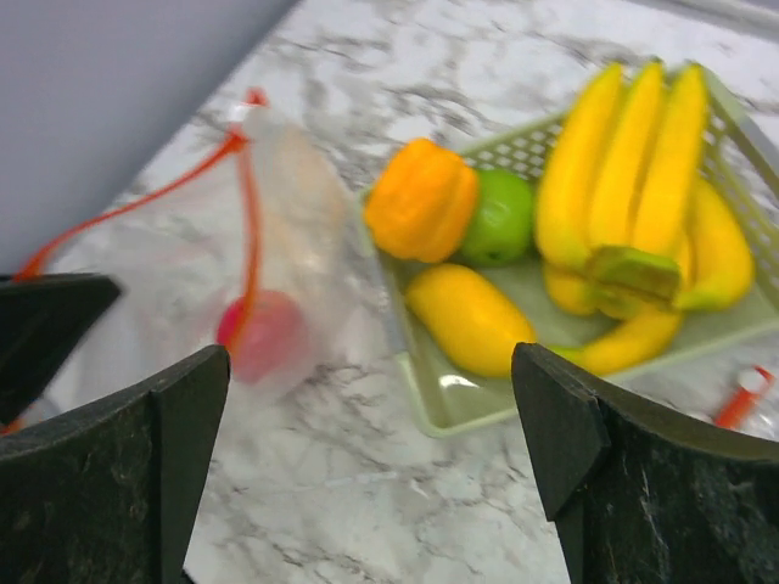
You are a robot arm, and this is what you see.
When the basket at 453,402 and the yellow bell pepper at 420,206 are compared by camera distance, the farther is the basket.
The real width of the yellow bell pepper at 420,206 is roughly 7 centimetres.
